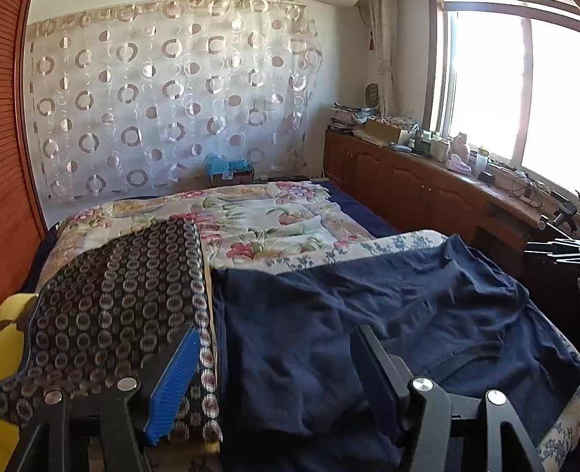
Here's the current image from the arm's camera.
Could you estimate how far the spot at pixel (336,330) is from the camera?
~0.27 m
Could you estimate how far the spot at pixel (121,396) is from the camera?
~0.06 m
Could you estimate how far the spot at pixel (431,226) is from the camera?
~1.53 m
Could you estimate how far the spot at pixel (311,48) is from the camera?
~1.84 m
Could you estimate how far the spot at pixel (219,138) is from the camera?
~1.90 m
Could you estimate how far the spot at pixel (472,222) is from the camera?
~1.28 m
